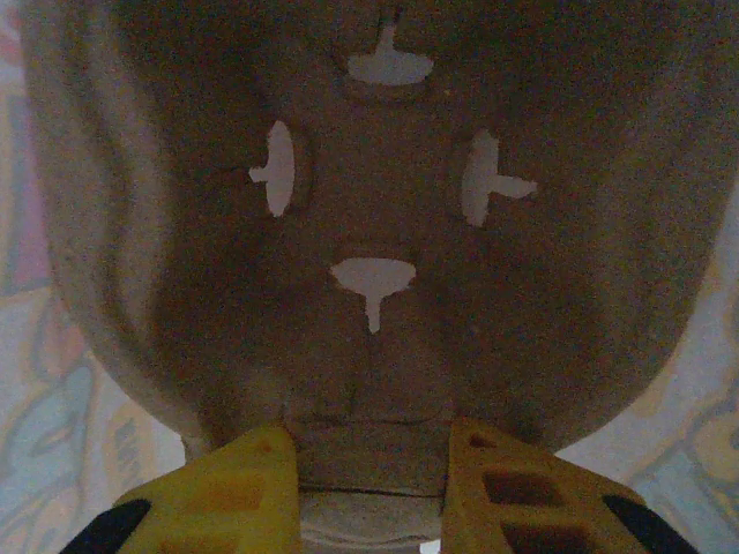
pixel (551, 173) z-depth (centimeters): 8.8
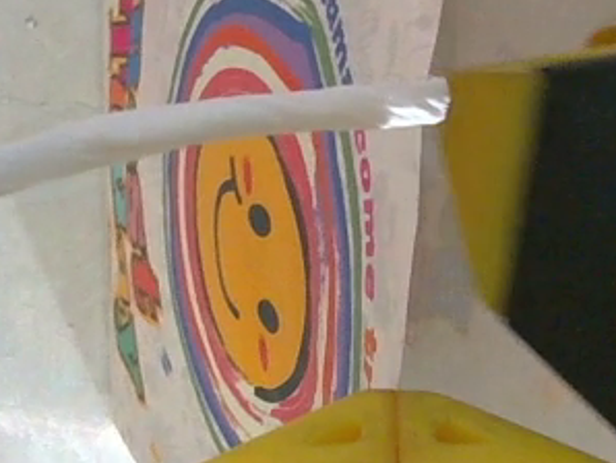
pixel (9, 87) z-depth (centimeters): 32.1
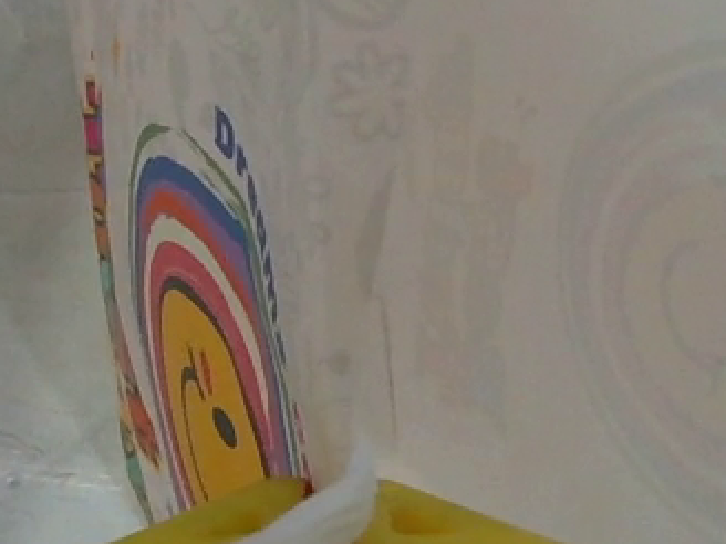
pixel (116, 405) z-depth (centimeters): 33.1
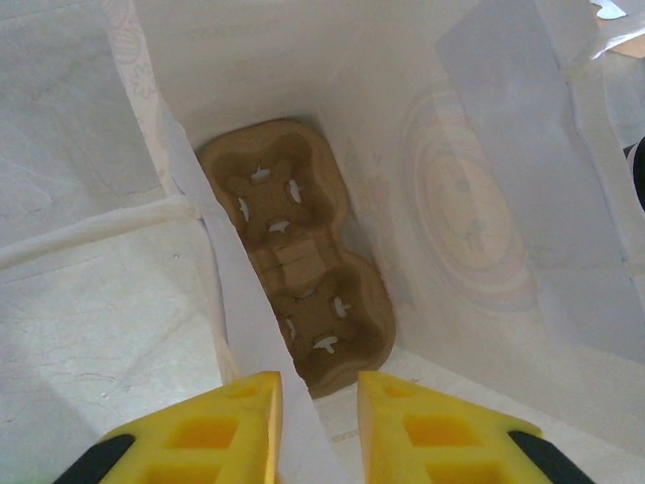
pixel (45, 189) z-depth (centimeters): 31.1
